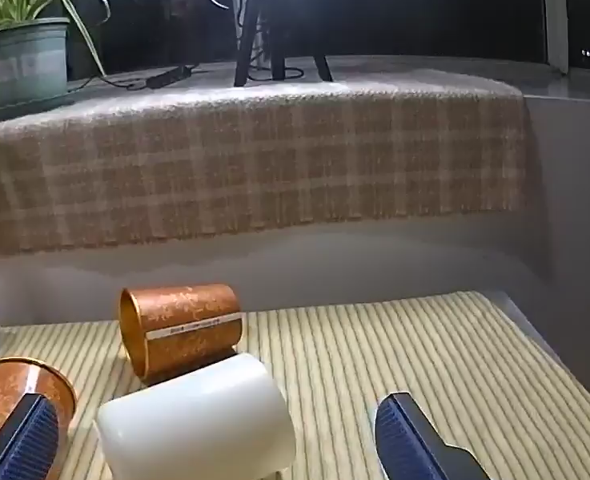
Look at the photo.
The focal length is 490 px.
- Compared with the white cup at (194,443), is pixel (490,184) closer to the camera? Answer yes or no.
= No.
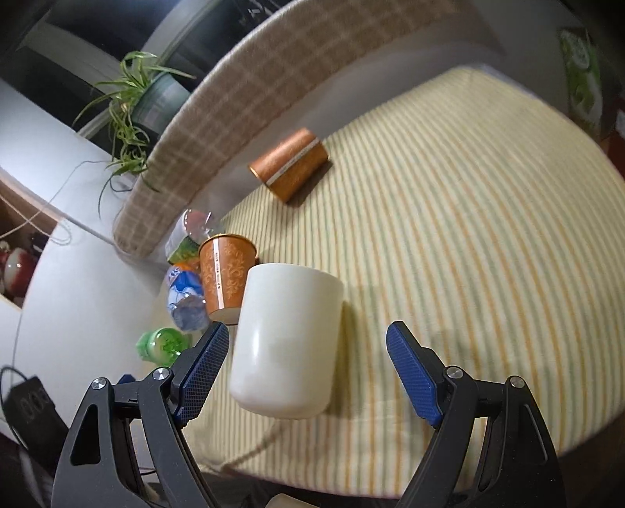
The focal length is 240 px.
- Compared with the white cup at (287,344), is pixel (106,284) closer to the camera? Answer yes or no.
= No.
